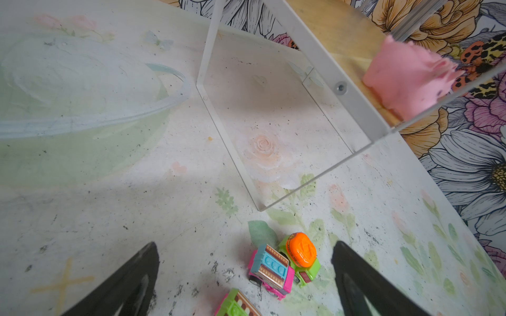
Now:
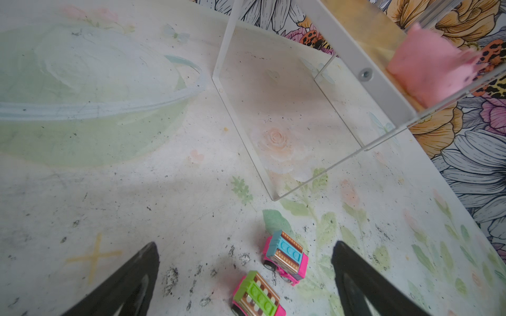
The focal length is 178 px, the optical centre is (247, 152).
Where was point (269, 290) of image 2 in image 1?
[251, 309]
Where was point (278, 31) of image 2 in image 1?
[266, 35]
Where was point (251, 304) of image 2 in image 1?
out of view
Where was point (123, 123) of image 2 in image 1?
[99, 137]
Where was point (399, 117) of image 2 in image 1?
[374, 132]
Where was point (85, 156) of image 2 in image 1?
[56, 175]
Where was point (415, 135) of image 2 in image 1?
[403, 135]
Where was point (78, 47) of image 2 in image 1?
[51, 57]
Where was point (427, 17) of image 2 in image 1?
[411, 20]
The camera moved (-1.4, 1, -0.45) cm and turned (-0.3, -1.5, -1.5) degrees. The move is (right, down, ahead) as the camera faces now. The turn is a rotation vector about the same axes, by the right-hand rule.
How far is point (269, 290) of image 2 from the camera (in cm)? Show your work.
Match in image 1: (251, 309)
Lens distortion: small, but non-square pixels can throw off triangulation
Estimated depth ≈ 14.7 cm
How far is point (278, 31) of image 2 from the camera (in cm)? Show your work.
Match in image 1: (266, 35)
Lens distortion: small, but non-square pixels can throw off triangulation
Estimated depth ≈ 51.3 cm
